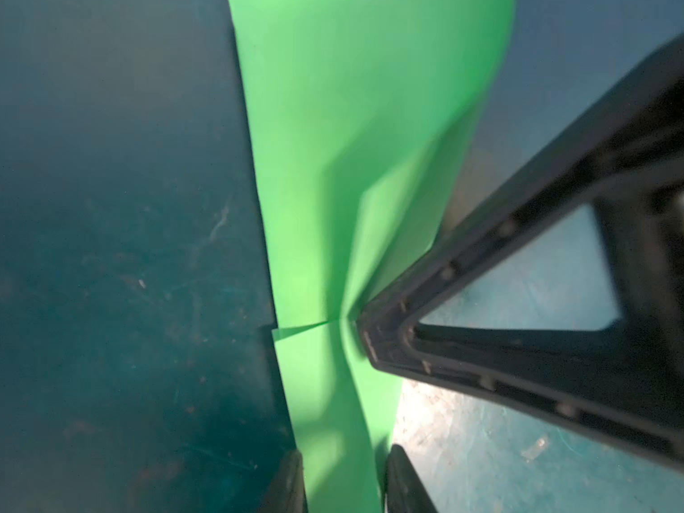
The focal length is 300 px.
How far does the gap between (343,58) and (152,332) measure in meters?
0.106

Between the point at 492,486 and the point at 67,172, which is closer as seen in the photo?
the point at 67,172

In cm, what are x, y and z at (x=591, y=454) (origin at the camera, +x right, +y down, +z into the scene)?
(11.2, 8.3, 12.9)

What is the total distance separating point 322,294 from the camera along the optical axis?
0.328 feet

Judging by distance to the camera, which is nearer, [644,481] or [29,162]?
[29,162]

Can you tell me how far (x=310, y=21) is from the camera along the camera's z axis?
0.358 ft

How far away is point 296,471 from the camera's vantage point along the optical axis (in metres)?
0.078

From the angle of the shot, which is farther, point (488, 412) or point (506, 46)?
point (506, 46)

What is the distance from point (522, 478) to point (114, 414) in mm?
148

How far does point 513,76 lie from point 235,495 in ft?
0.605

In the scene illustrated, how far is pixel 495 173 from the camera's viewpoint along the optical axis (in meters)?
0.129

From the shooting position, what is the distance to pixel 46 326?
3.10 inches

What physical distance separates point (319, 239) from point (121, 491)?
0.286 ft

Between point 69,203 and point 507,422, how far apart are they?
164 mm

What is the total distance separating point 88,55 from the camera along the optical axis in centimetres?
8.9

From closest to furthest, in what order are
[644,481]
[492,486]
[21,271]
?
[21,271] < [492,486] < [644,481]

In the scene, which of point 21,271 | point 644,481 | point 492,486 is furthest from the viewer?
point 644,481

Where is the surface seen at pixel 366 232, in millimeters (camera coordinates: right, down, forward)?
(9, -7, 107)

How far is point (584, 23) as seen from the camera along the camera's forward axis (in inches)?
6.09

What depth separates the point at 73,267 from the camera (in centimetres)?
8.2

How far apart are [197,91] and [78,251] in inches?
2.18

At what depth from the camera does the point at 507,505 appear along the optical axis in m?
0.114

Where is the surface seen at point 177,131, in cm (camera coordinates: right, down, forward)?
(-5.0, -3.5, 9.4)
